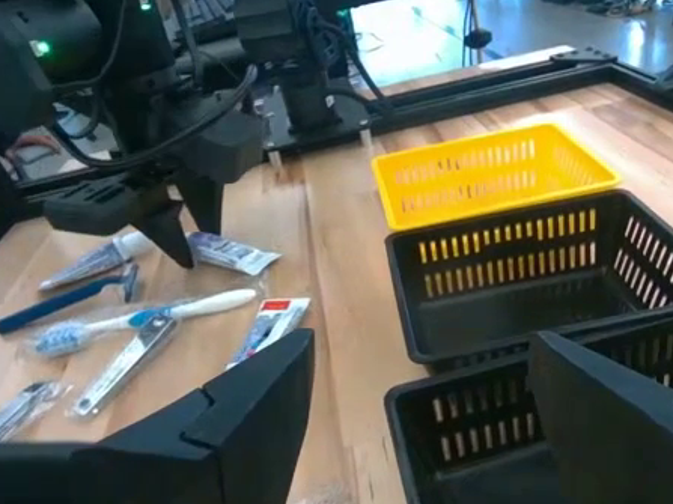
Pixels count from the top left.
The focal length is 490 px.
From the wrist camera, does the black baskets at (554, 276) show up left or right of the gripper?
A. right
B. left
A
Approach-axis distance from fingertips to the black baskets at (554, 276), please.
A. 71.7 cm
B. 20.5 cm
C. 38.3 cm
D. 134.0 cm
B
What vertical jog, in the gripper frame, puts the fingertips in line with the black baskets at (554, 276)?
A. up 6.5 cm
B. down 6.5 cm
B
